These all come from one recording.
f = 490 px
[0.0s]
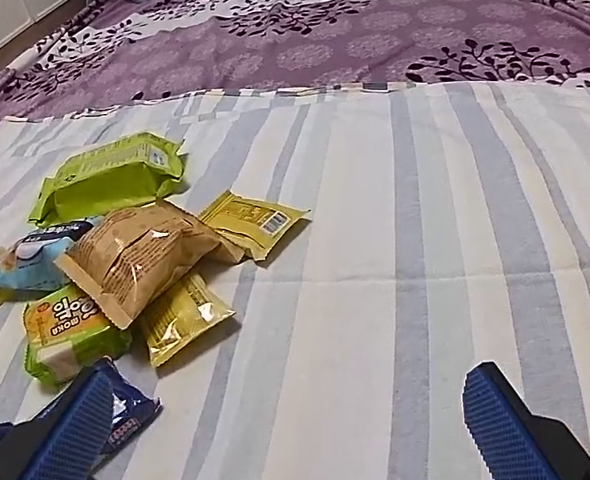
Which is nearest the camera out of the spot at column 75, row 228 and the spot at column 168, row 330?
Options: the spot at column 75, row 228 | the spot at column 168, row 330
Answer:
the spot at column 168, row 330
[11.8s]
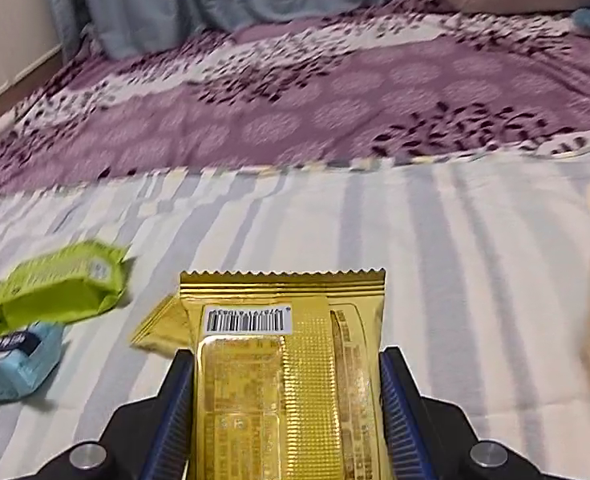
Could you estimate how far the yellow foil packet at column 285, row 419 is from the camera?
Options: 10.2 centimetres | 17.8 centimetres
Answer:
10.2 centimetres
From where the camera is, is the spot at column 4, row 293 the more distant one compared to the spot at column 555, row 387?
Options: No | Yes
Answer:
Yes
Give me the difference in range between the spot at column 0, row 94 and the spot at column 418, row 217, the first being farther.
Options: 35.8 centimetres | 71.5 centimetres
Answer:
71.5 centimetres
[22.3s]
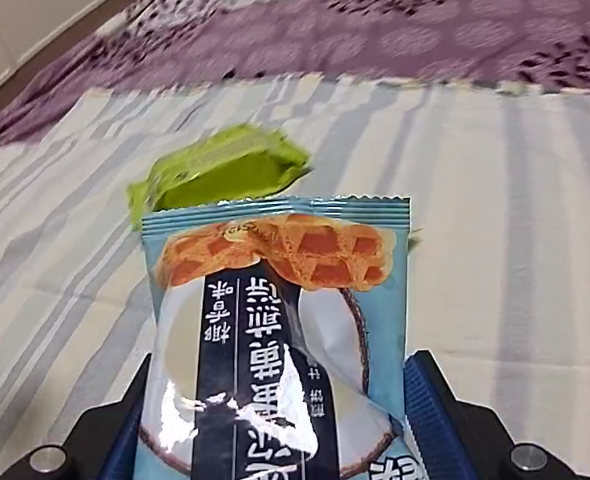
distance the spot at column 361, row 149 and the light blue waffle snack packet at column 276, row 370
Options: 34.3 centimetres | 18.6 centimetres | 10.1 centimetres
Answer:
34.3 centimetres
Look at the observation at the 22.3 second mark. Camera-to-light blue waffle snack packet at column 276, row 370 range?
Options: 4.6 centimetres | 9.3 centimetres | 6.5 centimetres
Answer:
9.3 centimetres
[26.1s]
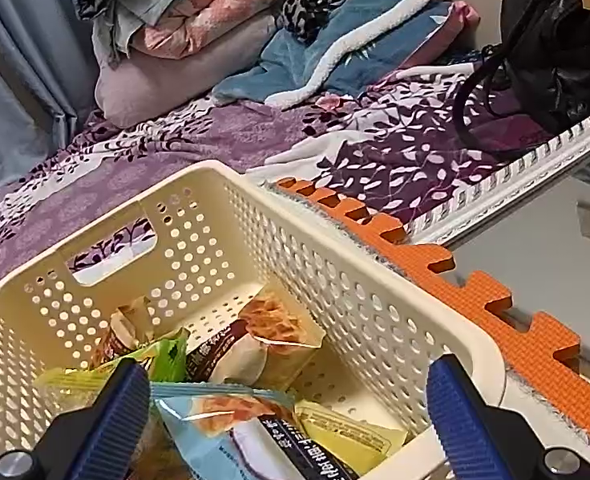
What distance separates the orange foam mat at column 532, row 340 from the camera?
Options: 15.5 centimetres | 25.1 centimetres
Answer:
25.1 centimetres
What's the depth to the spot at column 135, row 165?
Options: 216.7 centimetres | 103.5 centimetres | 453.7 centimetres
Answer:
103.5 centimetres
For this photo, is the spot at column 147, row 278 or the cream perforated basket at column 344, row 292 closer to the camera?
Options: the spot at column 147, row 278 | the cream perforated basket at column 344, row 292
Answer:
the cream perforated basket at column 344, row 292
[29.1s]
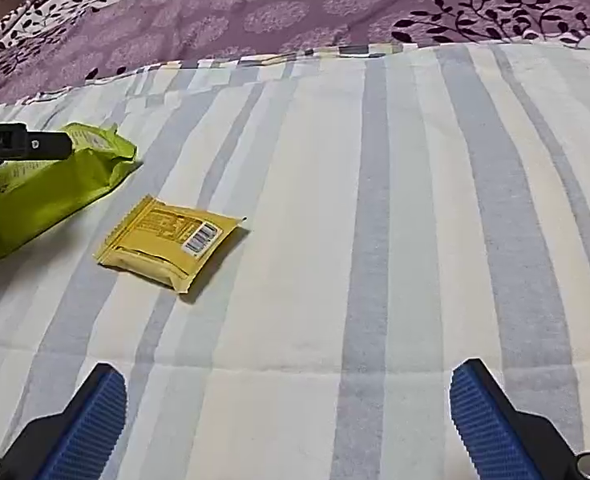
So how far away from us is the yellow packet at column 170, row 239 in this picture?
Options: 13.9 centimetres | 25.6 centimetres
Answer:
25.6 centimetres
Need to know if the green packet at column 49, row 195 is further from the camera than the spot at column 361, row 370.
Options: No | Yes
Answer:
Yes
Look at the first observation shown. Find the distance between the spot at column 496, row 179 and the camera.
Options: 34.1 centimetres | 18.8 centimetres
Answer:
34.1 centimetres
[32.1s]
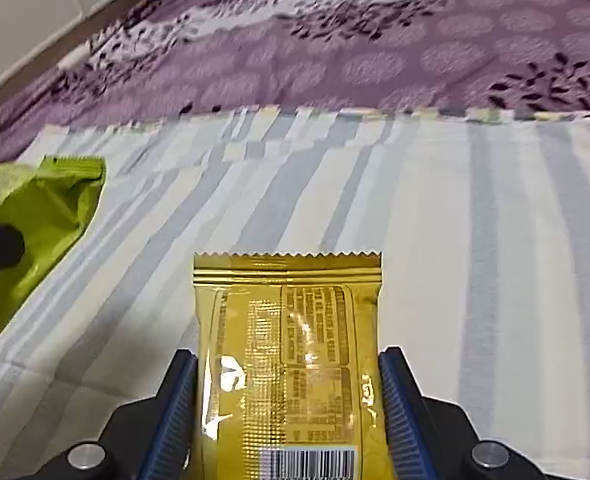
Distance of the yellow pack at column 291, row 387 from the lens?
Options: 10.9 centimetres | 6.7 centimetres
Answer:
10.9 centimetres
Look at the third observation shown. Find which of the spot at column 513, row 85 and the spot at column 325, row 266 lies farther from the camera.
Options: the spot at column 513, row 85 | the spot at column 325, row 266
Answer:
the spot at column 513, row 85
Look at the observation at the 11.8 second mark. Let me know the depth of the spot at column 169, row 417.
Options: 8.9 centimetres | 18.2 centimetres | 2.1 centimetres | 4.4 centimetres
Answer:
8.9 centimetres
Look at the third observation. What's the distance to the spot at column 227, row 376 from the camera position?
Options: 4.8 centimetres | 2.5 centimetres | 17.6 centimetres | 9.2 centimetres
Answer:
9.2 centimetres
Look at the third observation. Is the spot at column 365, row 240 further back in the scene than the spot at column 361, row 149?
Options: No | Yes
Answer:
No
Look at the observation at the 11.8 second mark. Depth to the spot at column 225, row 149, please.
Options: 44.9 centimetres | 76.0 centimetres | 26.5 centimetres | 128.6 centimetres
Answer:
76.0 centimetres
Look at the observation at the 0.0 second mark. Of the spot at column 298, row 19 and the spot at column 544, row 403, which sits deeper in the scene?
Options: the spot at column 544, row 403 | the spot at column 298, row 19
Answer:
the spot at column 298, row 19
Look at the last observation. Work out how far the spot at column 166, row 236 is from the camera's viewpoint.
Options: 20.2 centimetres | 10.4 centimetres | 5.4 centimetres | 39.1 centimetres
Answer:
39.1 centimetres
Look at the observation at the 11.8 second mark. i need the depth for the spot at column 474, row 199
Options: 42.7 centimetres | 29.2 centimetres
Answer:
42.7 centimetres
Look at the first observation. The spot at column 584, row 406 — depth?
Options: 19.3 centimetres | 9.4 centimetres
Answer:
19.3 centimetres
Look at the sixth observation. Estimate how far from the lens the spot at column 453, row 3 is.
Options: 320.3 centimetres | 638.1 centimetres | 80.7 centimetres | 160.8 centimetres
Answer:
80.7 centimetres
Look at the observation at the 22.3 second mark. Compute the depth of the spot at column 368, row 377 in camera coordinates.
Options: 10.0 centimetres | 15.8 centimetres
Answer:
10.0 centimetres
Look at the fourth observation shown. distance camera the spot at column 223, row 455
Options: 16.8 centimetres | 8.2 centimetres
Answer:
16.8 centimetres
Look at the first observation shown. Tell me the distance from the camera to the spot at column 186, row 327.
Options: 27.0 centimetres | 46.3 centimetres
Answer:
27.0 centimetres
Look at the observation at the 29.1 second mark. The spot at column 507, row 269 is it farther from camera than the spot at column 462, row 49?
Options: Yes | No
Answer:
No
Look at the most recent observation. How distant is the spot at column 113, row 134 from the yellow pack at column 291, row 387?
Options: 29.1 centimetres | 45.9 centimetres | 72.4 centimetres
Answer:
72.4 centimetres
